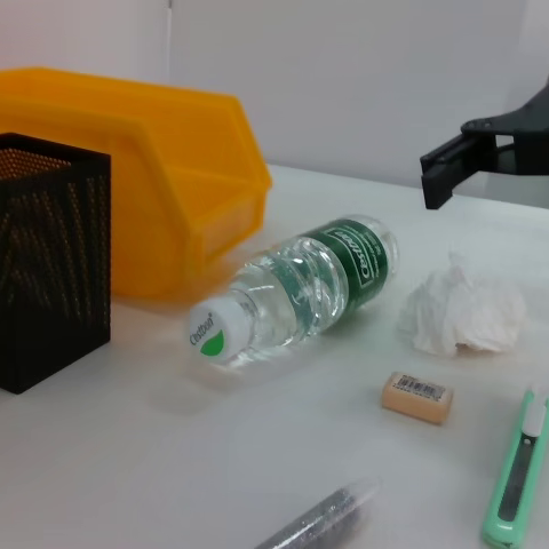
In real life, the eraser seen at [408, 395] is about 3 centimeters long.
